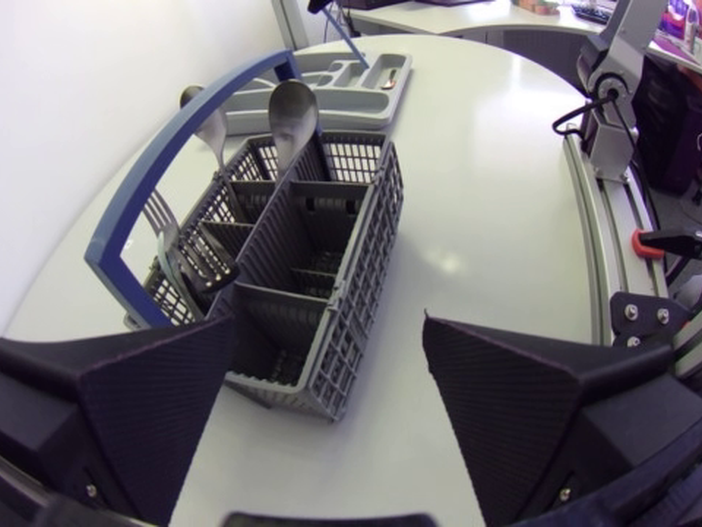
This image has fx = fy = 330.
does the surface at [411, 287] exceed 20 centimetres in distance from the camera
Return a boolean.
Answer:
true
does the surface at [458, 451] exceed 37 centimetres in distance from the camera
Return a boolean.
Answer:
false
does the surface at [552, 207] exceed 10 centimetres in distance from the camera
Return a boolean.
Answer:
true
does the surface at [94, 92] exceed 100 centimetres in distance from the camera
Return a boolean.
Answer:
false
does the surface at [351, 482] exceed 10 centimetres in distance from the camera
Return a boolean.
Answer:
true
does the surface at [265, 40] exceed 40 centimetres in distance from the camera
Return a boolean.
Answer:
true
